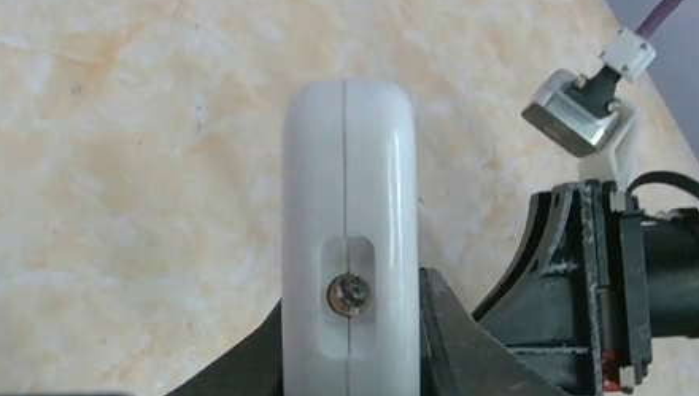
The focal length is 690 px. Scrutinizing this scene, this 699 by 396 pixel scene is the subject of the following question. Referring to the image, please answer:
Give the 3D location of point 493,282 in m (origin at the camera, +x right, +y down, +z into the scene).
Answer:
(0.100, 0.058, 0.474)

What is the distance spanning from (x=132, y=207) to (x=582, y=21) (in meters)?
0.49

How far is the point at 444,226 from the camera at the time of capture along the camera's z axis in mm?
466

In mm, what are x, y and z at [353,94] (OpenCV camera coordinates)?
(1, -13, 84)

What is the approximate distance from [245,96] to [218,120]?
0.03 meters

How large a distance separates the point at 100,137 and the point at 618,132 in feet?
0.85

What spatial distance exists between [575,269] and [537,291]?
0.068 ft

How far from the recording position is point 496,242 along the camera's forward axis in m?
0.49

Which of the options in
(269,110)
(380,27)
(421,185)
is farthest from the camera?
(380,27)

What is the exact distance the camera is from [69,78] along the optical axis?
35.7 cm

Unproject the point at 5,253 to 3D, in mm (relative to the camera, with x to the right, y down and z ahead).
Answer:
(-154, 25, 312)

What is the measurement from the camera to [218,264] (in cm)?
36.6

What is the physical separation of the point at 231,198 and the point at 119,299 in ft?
0.28

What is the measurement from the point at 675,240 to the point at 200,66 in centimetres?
27.4

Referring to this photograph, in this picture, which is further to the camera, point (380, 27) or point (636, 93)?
point (636, 93)

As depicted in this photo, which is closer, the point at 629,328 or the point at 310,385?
the point at 310,385

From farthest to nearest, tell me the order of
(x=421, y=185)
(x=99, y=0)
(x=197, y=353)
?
(x=421, y=185)
(x=99, y=0)
(x=197, y=353)

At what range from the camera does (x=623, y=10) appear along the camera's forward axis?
755mm

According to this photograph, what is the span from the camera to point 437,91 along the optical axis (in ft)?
1.68

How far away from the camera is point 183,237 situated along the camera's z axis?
1.185 feet

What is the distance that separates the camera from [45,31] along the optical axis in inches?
14.16

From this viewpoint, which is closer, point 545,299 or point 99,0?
point 545,299

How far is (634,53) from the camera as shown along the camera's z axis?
1.040 ft
